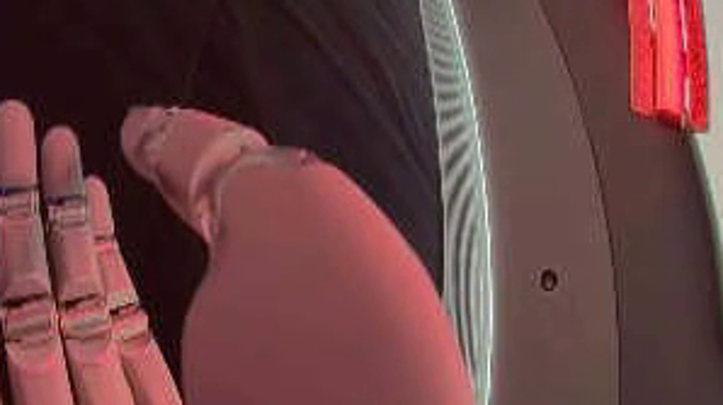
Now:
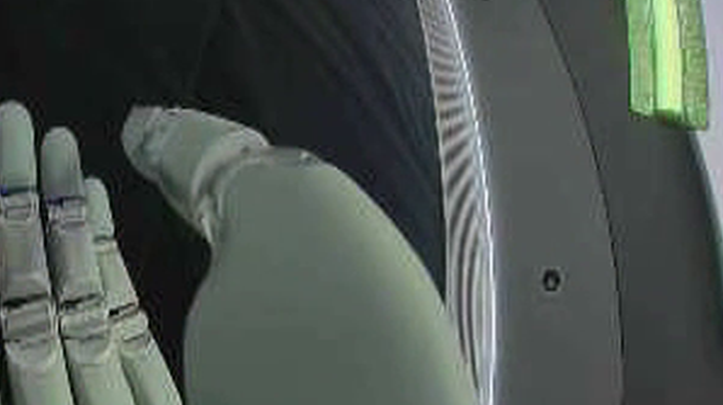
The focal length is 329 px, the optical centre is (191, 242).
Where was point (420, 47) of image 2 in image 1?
[421, 45]
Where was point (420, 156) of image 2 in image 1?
[420, 156]
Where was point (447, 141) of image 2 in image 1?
[447, 141]
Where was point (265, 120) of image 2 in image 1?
[265, 119]
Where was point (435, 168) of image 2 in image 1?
[435, 168]
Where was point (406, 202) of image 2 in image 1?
[405, 202]
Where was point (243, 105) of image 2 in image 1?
[243, 104]
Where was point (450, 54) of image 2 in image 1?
[450, 51]
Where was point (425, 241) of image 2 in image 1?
[424, 241]
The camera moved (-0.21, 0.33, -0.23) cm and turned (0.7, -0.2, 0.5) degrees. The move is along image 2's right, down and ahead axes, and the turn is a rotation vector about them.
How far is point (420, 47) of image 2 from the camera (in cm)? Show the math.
Same point in image 1: (421, 45)
Lens distortion: too large to triangulate
Estimated depth ≈ 129.7 cm
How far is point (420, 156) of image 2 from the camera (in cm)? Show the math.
Same point in image 1: (420, 156)
Lens distortion: too large to triangulate
Estimated depth ≈ 116.3 cm
